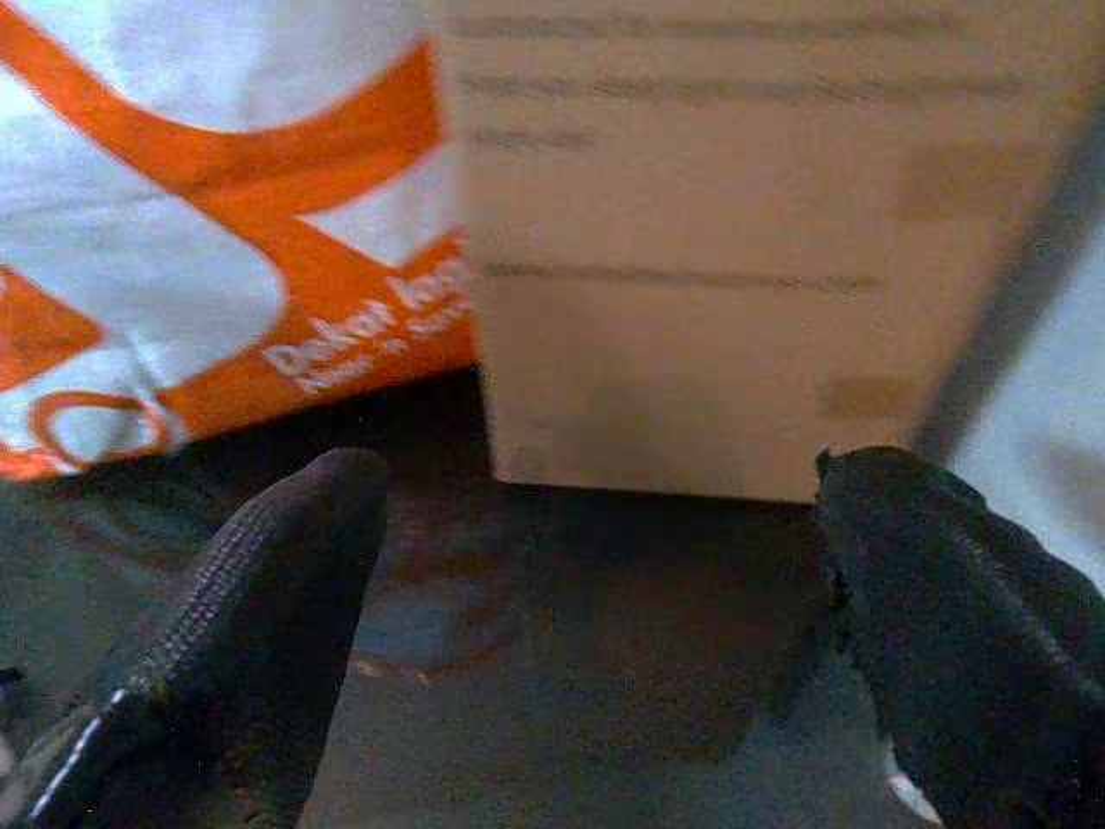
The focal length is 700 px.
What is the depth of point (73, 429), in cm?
30.8
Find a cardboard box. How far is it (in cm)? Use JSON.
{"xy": [750, 215], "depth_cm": 20.0}
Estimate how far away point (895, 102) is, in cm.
17.5
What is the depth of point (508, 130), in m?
0.192
